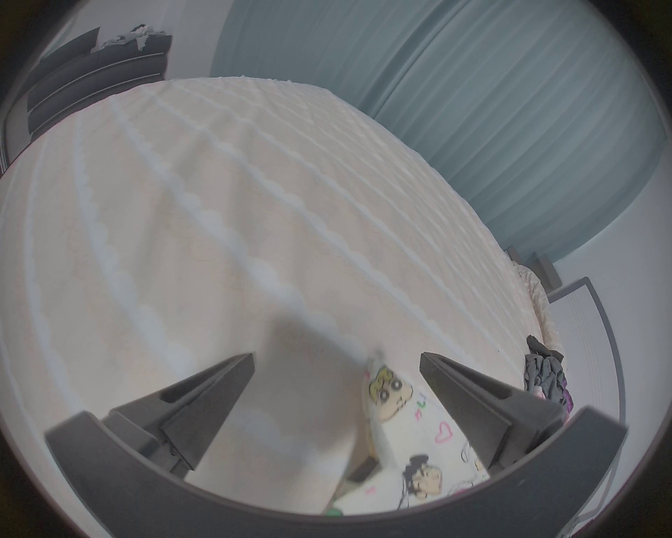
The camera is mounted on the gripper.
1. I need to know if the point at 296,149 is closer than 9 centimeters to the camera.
No.
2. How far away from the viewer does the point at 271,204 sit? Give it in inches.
6.1 inches or so.
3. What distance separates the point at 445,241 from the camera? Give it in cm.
I'd estimate 31.4 centimeters.
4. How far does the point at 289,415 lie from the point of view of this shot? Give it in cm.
Maybe 8.5 centimeters.
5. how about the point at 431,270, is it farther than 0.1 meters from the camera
Yes.
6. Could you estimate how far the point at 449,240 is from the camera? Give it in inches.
Approximately 13.0 inches.
